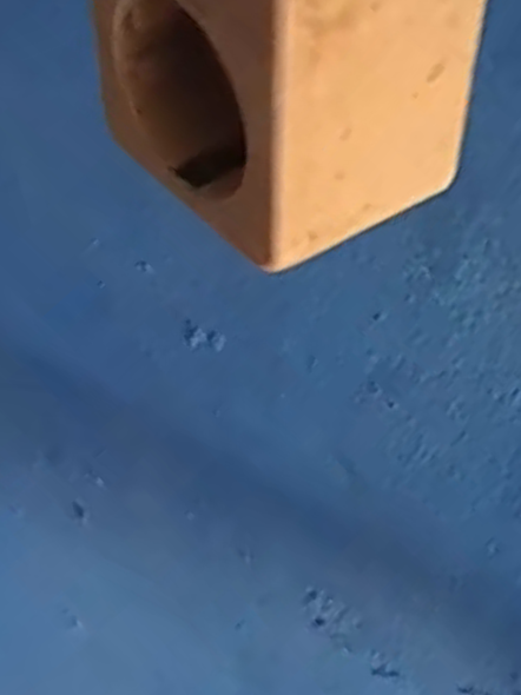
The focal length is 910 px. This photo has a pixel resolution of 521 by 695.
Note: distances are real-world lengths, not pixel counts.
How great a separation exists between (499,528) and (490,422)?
3.7 cm

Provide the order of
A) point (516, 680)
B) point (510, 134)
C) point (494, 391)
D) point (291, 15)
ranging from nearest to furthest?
1. point (291, 15)
2. point (510, 134)
3. point (494, 391)
4. point (516, 680)

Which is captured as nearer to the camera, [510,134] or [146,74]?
[146,74]

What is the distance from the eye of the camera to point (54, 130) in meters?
0.850

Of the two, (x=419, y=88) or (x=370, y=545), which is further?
(x=370, y=545)

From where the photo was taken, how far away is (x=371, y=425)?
28.2 centimetres

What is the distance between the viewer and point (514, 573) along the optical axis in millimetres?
277

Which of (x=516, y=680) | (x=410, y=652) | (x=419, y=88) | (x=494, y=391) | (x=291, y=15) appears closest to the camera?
(x=291, y=15)

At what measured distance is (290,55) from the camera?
123mm

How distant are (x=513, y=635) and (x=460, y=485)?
0.179 feet

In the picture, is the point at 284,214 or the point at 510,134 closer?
the point at 284,214

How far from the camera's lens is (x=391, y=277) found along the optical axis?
24.4 cm

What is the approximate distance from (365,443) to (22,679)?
3.528 ft

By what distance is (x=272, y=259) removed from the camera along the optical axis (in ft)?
0.501

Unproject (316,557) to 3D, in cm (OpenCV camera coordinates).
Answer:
(1.9, 7.3, 33.8)

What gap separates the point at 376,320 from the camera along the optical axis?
0.842 ft

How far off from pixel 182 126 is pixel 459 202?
0.081 m

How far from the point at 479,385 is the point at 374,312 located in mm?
33

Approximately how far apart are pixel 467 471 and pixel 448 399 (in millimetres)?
23

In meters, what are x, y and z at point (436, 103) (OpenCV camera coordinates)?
(0.030, -0.041, 0.150)

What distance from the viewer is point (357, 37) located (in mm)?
127

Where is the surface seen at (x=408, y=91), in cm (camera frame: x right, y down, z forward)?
(2.4, -4.1, 14.4)

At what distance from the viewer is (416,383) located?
261 millimetres
